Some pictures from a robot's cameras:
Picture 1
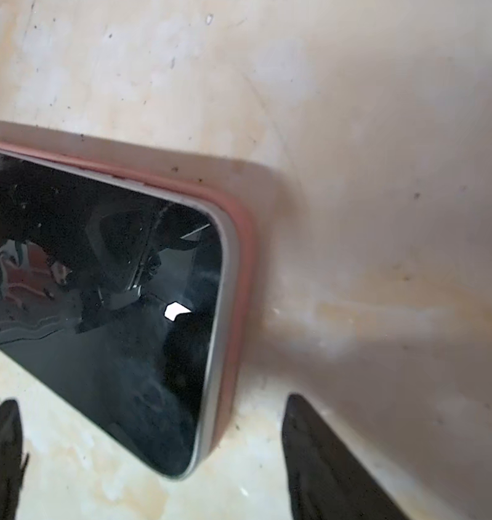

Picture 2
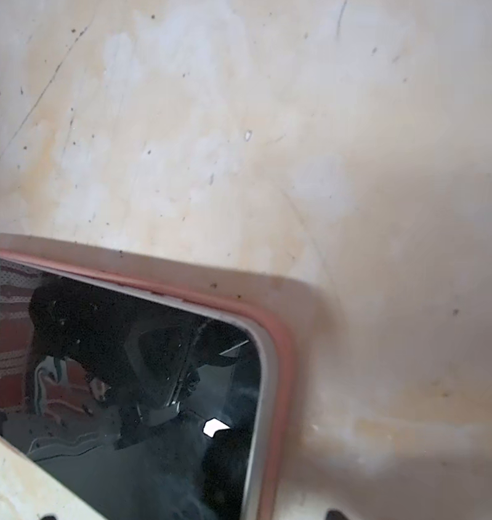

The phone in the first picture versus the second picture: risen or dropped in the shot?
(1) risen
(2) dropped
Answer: 1
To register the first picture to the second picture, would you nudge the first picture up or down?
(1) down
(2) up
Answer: 1
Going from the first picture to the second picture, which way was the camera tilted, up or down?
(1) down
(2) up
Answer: 2
